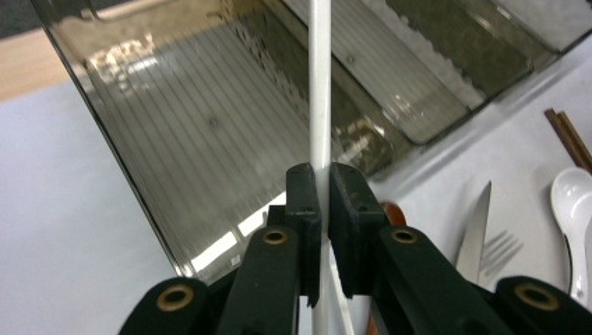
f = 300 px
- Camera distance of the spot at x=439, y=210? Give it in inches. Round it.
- 11 in
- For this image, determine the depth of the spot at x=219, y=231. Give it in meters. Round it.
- 0.24 m
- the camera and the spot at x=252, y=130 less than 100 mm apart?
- no
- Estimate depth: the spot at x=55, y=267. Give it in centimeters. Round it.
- 22 cm
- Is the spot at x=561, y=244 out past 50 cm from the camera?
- no
